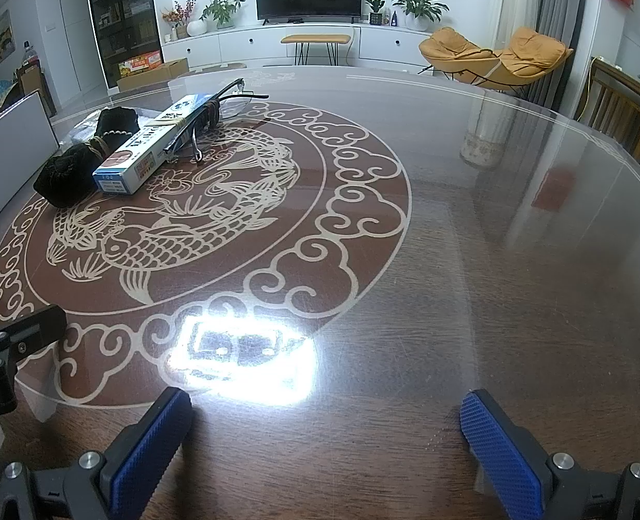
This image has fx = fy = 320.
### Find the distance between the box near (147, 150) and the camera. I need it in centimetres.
20.7cm

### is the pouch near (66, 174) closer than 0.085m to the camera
no

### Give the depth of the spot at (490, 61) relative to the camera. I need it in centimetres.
126.9cm

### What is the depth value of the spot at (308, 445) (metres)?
0.098m

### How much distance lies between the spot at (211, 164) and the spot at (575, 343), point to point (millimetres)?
263mm

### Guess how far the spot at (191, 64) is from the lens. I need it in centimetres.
241.4cm

